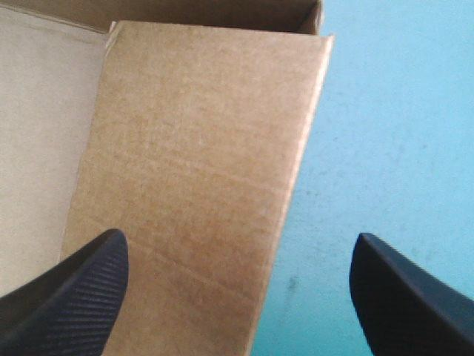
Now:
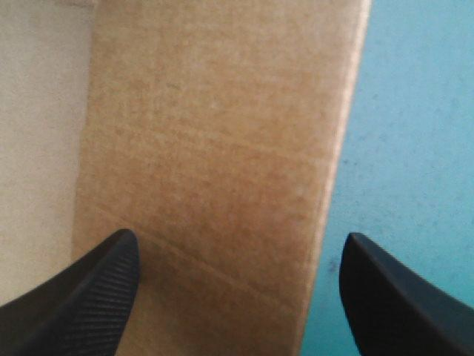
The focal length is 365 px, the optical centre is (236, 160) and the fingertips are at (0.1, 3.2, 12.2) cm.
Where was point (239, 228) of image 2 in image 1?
[214, 238]
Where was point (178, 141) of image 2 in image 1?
[169, 168]
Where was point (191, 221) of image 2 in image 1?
[174, 232]
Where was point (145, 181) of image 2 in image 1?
[137, 198]
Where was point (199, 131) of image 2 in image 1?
[187, 161]
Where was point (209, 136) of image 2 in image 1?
[195, 166]
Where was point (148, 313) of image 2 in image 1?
[130, 309]
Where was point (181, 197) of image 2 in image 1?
[167, 213]
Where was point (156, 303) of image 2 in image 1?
[138, 301]
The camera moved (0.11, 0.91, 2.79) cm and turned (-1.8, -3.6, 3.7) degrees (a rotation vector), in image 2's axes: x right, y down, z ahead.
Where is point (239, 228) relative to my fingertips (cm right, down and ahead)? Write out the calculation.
Match in image 1: (214, 238)
Lens distortion: small
With the camera's turn undone = (214, 238) rotated by (1.8, 3.6, -3.7) degrees = (242, 226)
Parallax in x = 242 - 239 = 3 px, too small to triangulate
Estimated depth ≈ 10.0 cm
Right of the camera = (x - centre x) × depth / focal length = (239 - 236) × 10.0 / 365 = 0.1 cm
Down from the camera = (y - centre y) × depth / focal length = (228 - 160) × 10.0 / 365 = 1.9 cm
From the fingertips = (right, down, depth) - fingertips = (0.1, 1.9, 10.0) - (0.1, 3.2, 12.2) = (0.0, -1.3, -2.2) cm
Would the fingertips close on that exact spot? no
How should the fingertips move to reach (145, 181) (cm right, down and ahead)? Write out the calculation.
Match in image 1: (137, 198)
Lens distortion: small
With the camera's turn undone = (137, 198) rotated by (1.8, 3.6, -3.7) degrees = (164, 191)
Parallax in x = 164 - 145 = 19 px
Pixels from centre = 164 - 236 = -72 px
Depth = (focal length × move right - pixels from centre × move ahead) / parallax = (365 × 0.11 - (-72) × 2.79) / 19 = (40.15 - (-200.88)) / 19 = 241.03 / 19 = 12.7 cm
Right of the camera = (x - centre x) × depth / focal length = (145 - 236) × 12.7 / 365 = -3.2 cm
Down from the camera = (y - centre y) × depth / focal length = (181 - 160) × 12.7 / 365 = 0.7 cm
From the fingertips = (right, down, depth) - fingertips = (-3.2, 0.7, 12.7) - (0.1, 3.2, 12.2) = (-3.3, -2.5, 0.5) cm
Would the fingertips close on that exact spot? no
